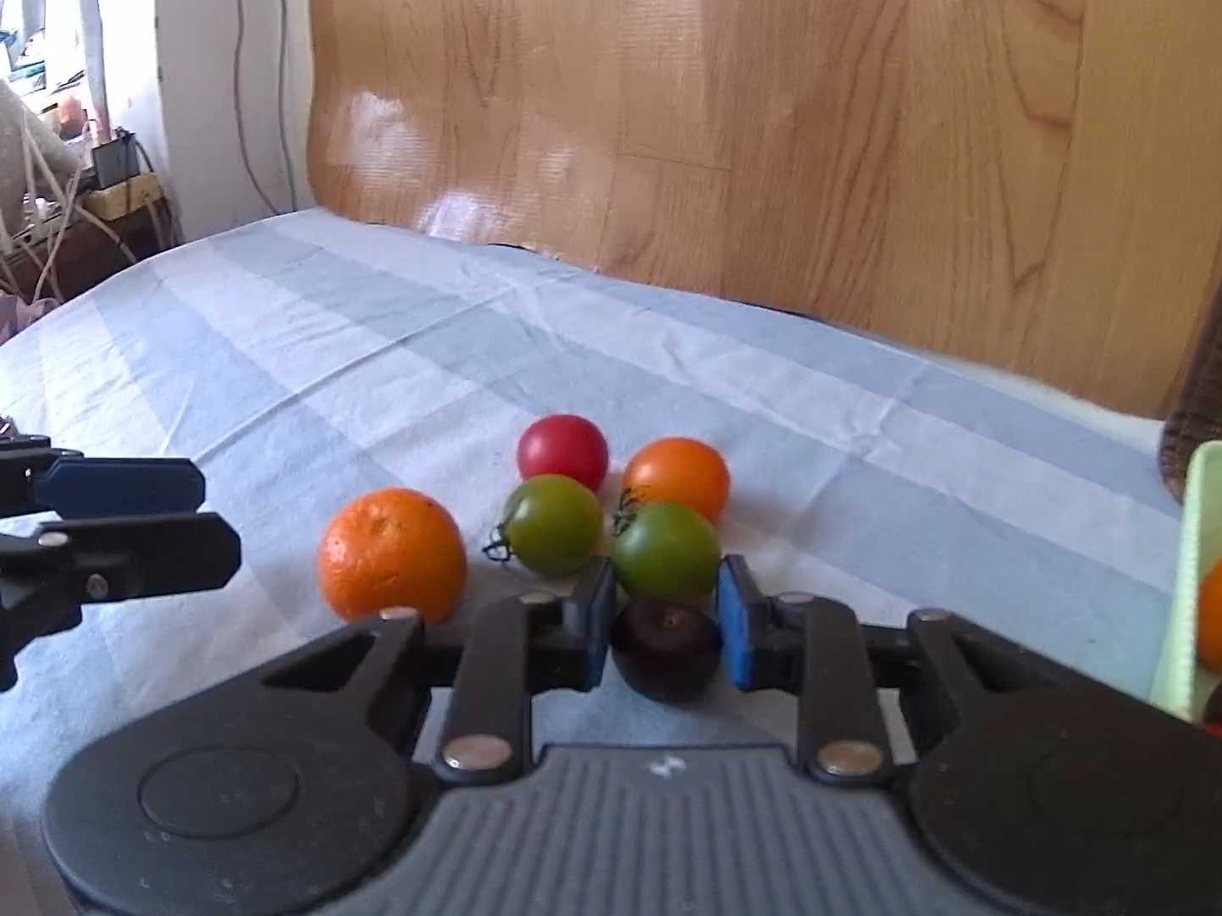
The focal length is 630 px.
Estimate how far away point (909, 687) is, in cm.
7.9
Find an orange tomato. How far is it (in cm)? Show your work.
Position in the image: (677, 476)
Edges: (630, 459), (730, 490)
Apparent size = sqrt((730 - 630)^2 + (490 - 459)^2) = 105 px
Physical size ≈ 3.1 cm
Distance from the camera = focal length * physical size / apparent size = 630 * 3.1 / 105 = 18.6 cm
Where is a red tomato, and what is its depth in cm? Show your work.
Position in the image: (562, 450)
Edges: (518, 441), (610, 459)
Apparent size = sqrt((610 - 518)^2 + (459 - 441)^2) = 94 px
Physical size ≈ 3.0 cm
Distance from the camera = focal length * physical size / apparent size = 630 * 3.0 / 94 = 20.1 cm
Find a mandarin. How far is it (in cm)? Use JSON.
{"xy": [390, 554], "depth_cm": 14.2}
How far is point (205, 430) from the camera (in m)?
0.225
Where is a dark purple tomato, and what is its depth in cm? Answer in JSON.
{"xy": [666, 650], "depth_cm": 11.9}
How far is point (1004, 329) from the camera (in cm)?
29.5
